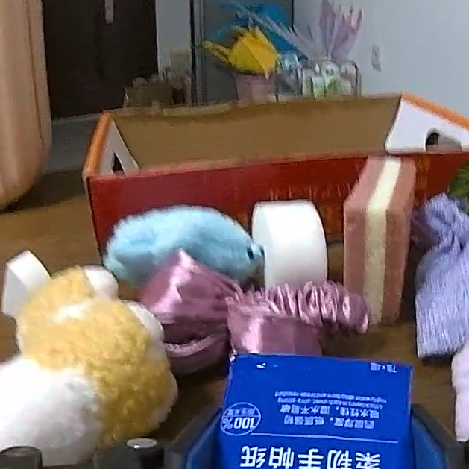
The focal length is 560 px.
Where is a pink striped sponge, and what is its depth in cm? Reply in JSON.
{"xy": [378, 237], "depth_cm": 29.0}
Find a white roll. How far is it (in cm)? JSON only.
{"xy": [289, 241], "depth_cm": 30.0}
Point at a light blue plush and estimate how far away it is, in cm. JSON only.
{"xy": [182, 241], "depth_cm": 27.7}
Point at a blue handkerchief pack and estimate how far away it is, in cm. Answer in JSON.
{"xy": [316, 465], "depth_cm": 12.8}
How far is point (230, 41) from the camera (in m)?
2.613
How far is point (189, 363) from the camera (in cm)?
26.2
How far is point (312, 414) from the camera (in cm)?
13.9
